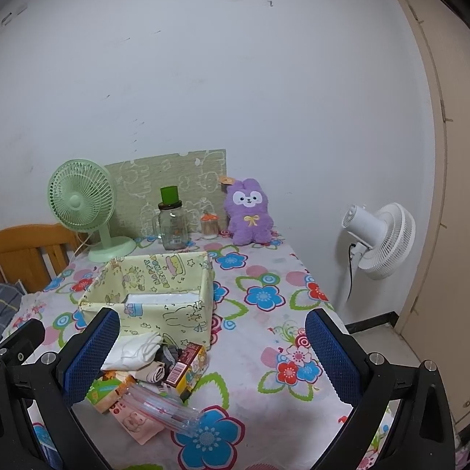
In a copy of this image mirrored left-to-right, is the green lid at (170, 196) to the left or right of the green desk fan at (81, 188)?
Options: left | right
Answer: left
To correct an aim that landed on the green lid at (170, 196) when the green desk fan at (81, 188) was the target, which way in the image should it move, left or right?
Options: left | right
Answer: left
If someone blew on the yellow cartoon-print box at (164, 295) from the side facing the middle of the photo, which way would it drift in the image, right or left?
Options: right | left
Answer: left
